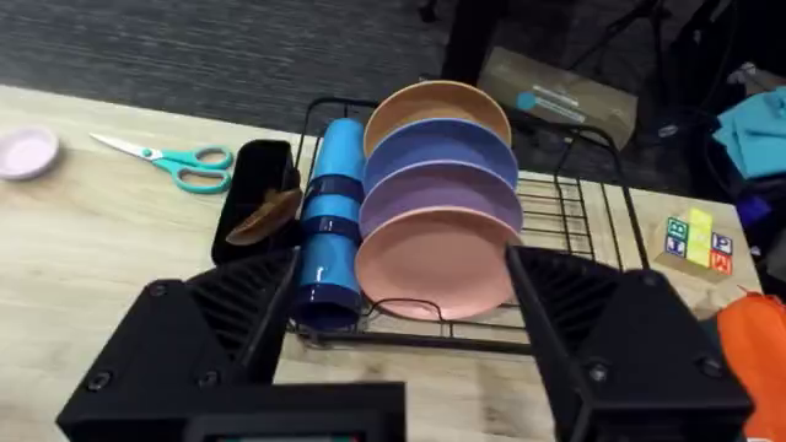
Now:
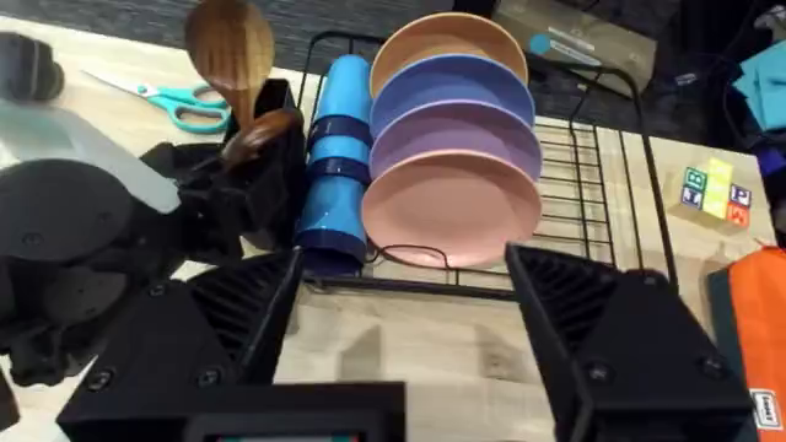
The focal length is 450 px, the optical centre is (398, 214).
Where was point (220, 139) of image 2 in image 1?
[221, 199]
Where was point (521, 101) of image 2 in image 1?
[504, 160]
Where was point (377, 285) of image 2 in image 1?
[373, 339]
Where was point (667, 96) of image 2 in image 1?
[650, 147]
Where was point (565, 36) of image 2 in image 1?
[550, 93]
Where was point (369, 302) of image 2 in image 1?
[365, 357]
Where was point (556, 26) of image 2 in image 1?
[541, 84]
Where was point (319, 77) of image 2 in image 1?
[316, 139]
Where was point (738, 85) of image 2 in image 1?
[717, 136]
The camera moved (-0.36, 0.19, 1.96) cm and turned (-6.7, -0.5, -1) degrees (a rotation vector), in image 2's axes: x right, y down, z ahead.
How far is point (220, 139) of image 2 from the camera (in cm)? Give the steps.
Match in image 1: (221, 199)
Lens distortion: small
Without the rotation = (221, 199) rotated by (6.7, 0.5, 1) degrees = (224, 143)
Shift in x = 224 - 220 = 4 px, too small to triangulate
Depth ≈ 56.8 cm
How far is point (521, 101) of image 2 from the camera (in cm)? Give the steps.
Match in image 1: (504, 160)
Lens distortion: small
Without the rotation = (504, 160) rotated by (6.7, 0.5, 1) degrees = (512, 107)
Shift in x = 512 - 521 = -9 px, too small to triangulate
Depth ≈ 45.5 cm
